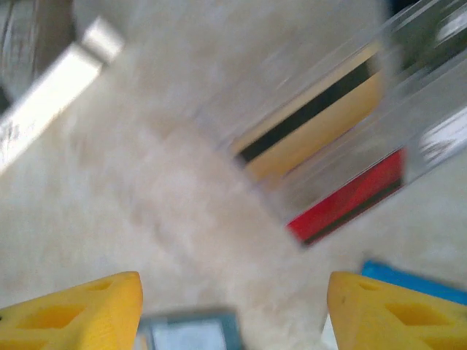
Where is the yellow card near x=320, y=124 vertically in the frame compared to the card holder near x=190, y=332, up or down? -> Up.
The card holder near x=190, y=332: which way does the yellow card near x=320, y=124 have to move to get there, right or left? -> Left.
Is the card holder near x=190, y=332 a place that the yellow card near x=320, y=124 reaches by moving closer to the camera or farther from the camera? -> Farther.
